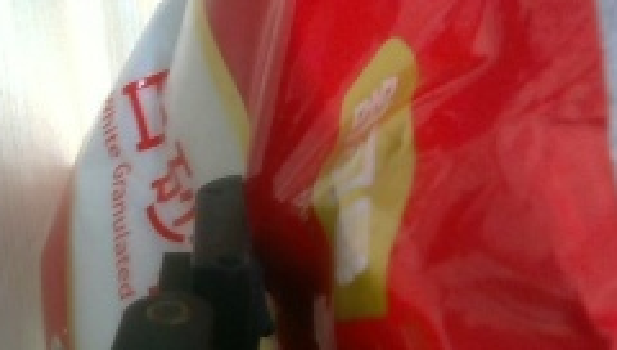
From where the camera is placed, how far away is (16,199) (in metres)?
0.200

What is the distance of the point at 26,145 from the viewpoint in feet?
0.678

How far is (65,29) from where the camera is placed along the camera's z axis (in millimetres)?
230

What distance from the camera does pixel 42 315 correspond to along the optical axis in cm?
19.9

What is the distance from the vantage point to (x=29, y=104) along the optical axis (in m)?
0.210

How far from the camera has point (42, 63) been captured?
218 millimetres

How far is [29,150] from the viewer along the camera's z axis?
0.207 m

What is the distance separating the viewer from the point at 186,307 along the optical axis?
69 millimetres

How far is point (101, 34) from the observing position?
9.73 inches
